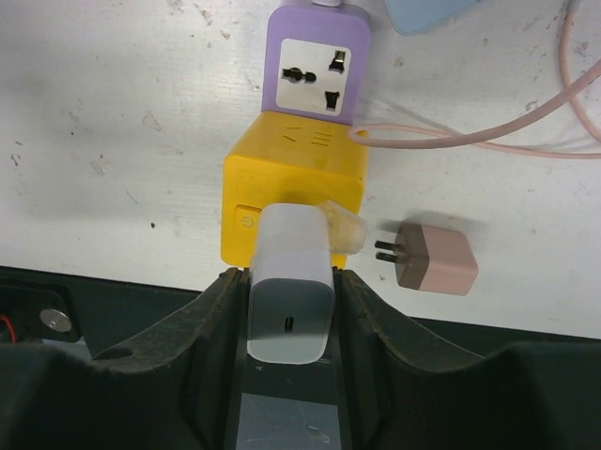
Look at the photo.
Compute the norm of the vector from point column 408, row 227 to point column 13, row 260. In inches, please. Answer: 13.0 inches
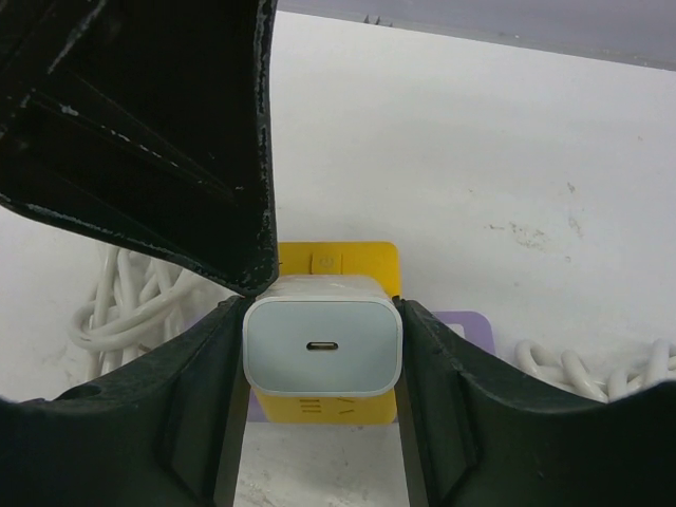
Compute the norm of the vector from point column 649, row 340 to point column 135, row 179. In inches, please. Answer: 10.9 inches
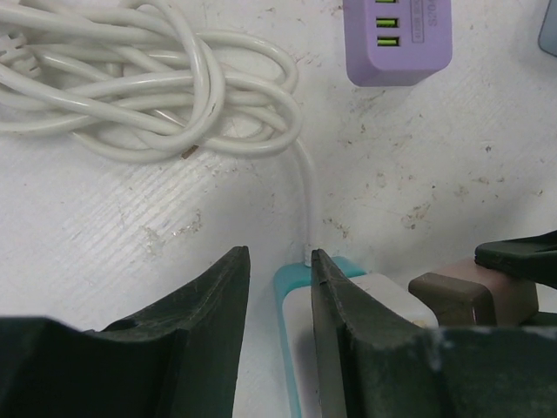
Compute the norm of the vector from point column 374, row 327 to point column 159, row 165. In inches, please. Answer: 6.5 inches
